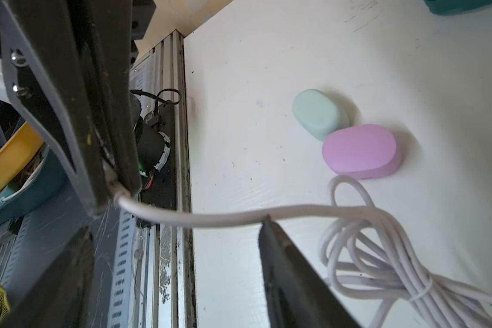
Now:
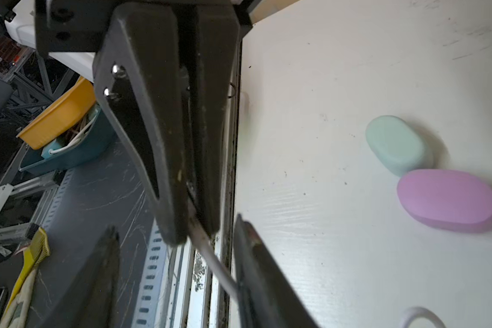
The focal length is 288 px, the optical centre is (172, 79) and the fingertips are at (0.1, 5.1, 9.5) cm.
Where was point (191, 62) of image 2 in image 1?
[88, 35]
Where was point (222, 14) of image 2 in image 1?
out of view
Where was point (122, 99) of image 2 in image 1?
[34, 94]
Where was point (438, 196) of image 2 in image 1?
[354, 149]
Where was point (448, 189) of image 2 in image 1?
[360, 141]
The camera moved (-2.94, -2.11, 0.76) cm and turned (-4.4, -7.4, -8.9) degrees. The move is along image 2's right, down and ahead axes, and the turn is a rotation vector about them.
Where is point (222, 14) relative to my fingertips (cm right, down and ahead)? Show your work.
Match in image 1: out of view, so can't triangulate
Estimated depth: about 12.0 cm
Right of the camera: about 2.1 cm
Down from the camera: about -2.5 cm
Offset = (right, down, depth) - fingertips = (2.1, -2.5, 12.0) - (0.1, 5.1, 9.5) = (2.0, -7.6, 2.5) cm
Between the fingers? no
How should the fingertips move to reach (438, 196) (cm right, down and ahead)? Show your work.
Match in image 1: (354, 149)
Lens distortion: small
Without the rotation = (354, 149) rotated by (4.4, 7.4, 8.9) degrees = (393, 164)
Disparity in x = 393 - 438 = -45 px
Pixels from centre = 393 - 172 = 221 px
Depth = (focal length * move right - pixels from centre * move ahead) / disparity = (288 * (-2.94) - 221 * 0.76) / (-45) = (-846.72 - 167.96) / (-45) = -1014.68 / (-45) = 22.5 cm
Right of the camera: about 20.8 cm
Down from the camera: about 8.6 cm
Offset = (right, down, depth) - fingertips = (20.8, 8.6, 22.5) - (0.1, 5.1, 9.5) = (20.7, 3.5, 13.0) cm
Between the fingers? no
